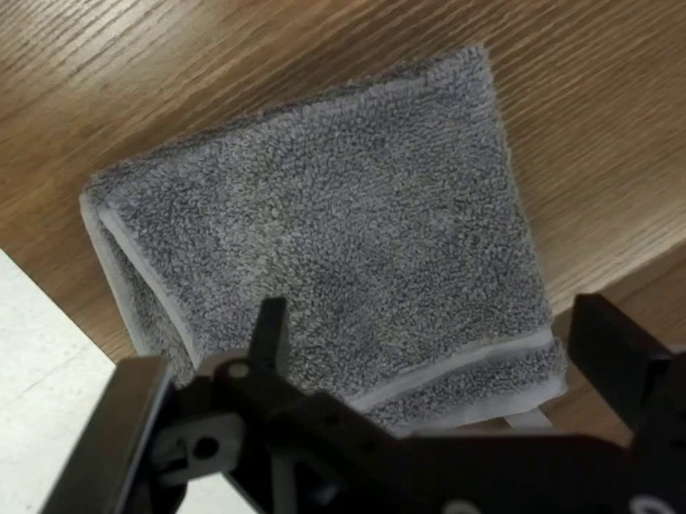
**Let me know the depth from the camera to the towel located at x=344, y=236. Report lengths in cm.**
23.6 centimeters.

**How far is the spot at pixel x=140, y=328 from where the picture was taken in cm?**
25.4 centimeters.

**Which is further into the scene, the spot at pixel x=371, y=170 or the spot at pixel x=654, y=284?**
The spot at pixel x=654, y=284.

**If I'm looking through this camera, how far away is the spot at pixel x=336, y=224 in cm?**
23.4 centimeters.

